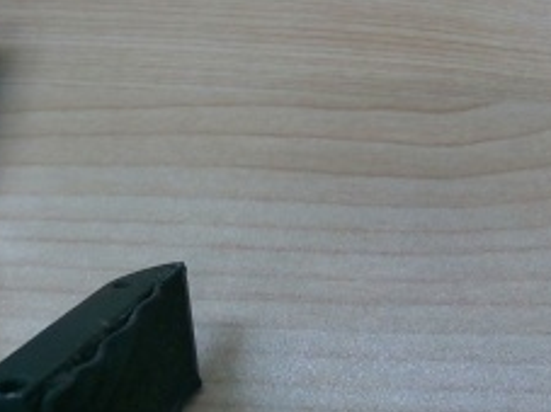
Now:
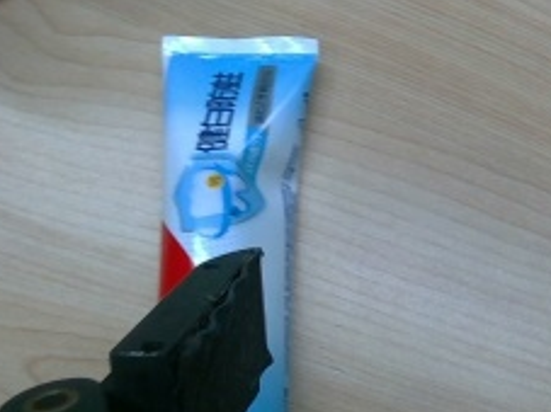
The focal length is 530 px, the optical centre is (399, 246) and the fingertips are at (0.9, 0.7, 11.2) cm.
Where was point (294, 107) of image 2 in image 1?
out of view
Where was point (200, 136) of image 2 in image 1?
out of view
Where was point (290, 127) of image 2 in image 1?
out of view
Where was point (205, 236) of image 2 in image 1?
out of view
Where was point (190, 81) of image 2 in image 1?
out of view
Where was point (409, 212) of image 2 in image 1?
[180, 209]
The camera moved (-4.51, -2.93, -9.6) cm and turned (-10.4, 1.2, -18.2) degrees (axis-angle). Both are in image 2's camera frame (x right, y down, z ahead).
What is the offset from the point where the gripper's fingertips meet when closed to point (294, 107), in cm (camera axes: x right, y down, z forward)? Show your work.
Same point in image 1: out of view, so can't triangulate
Estimated depth ≈ 19.2 cm
Right of the camera = (x - centre x) * depth / focal length = (294 - 399) * 19.2 / 530 = -3.8 cm
Down from the camera = (y - centre y) * depth / focal length = (107 - 246) * 19.2 / 530 = -5.0 cm
Offset = (right, down, depth) - fingertips = (-3.8, -5.0, 19.2) - (0.9, 0.7, 11.2) = (-4.7, -5.7, 8.0) cm
Between the fingers? no
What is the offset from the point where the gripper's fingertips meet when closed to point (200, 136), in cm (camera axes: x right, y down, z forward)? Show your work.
Same point in image 1: out of view, so can't triangulate
Estimated depth ≈ 17.5 cm
Right of the camera = (x - centre x) * depth / focal length = (200 - 399) * 17.5 / 530 = -6.6 cm
Down from the camera = (y - centre y) * depth / focal length = (136 - 246) * 17.5 / 530 = -3.6 cm
Offset = (right, down, depth) - fingertips = (-6.6, -3.6, 17.5) - (0.9, 0.7, 11.2) = (-7.5, -4.3, 6.3) cm
Between the fingers? no
